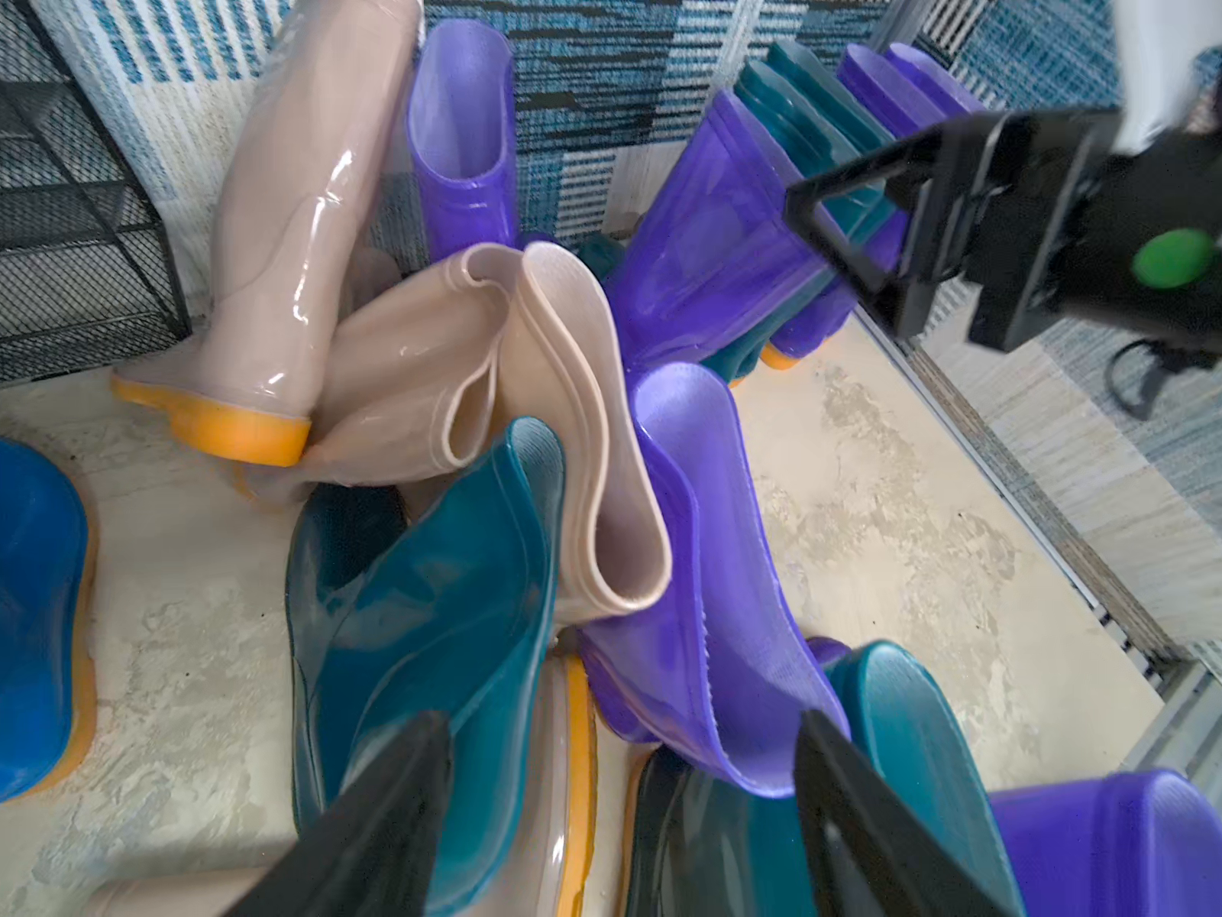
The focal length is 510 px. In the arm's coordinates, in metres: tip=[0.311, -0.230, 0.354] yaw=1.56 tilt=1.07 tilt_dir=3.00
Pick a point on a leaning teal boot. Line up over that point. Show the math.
Leaning teal boot: pixel (425, 637)
Going straight down, the gripper lands at: (524, 787)
Offset right in the image ≈ -0.063 m
Offset up in the image ≈ 0.056 m
Image right, in the arm's axes = (cos(yaw), sin(yaw)) = (cos(1.56), sin(1.56)) = (0.011, 1.000)
Image up, in the arm's axes = (-sin(yaw), cos(yaw)) = (-1.000, 0.011)
Move = offset right × image right + offset up × image up = -0.063 × (0.011, 1.000) + 0.056 × (-1.000, 0.011) = (-0.057, -0.062) m
New position = tip + move = (0.311, -0.230) + (-0.057, -0.062) = (0.254, -0.292) m
Distance to move = √((-0.057)² + (-0.062)²) = 0.084 m
Lined up to begin with (within 0.02 m)? 0.084 ≥ 0.02, so no
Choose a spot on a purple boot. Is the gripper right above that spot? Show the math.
Purple boot: pixel (709, 573)
Going straight down, the gripper lands at: (524, 787)
Offset right in the image ≈ 0.051 m
Offset up in the image ≈ 0.062 m
Image right, in the arm's axes = (cos(yaw), sin(yaw)) = (cos(1.56), sin(1.56)) = (0.011, 1.000)
Image up, in the arm's axes = (-sin(yaw), cos(yaw)) = (-1.000, 0.011)
Move = offset right × image right + offset up × image up = 0.051 × (0.011, 1.000) + 0.062 × (-1.000, 0.011) = (-0.061, 0.052) m
New position = tip + move = (0.311, -0.230) + (-0.061, 0.052) = (0.250, -0.178) m
Distance to move = √((-0.061)² + 0.052²) = 0.080 m
Lined up (within 0.02 m)? 0.080 ≥ 0.02, so no
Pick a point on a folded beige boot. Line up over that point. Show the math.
Folded beige boot: pixel (553, 412)
Going straight down, the gripper lands at: (524, 787)
Offset right in the image ≈ -0.013 m, ignoring height (the point only appears right of the landing spot because of the viewpoint)
Offset up in the image ≈ 0.138 m
Image right, in the arm's axes = (cos(yaw), sin(yaw)) = (cos(1.56), sin(1.56)) = (0.011, 1.000)
Image up, in the arm's axes = (-sin(yaw), cos(yaw)) = (-1.000, 0.011)
Move = offset right × image right + offset up × image up = -0.013 × (0.011, 1.000) + 0.138 × (-1.000, 0.011) = (-0.138, -0.011) m
New position = tip + move = (0.311, -0.230) + (-0.138, -0.011) = (0.173, -0.241) m
Distance to move = √((-0.138)² + (-0.011)²) = 0.138 m
Lined up to begin with (within 0.02 m)? 0.138 ≥ 0.02, so no
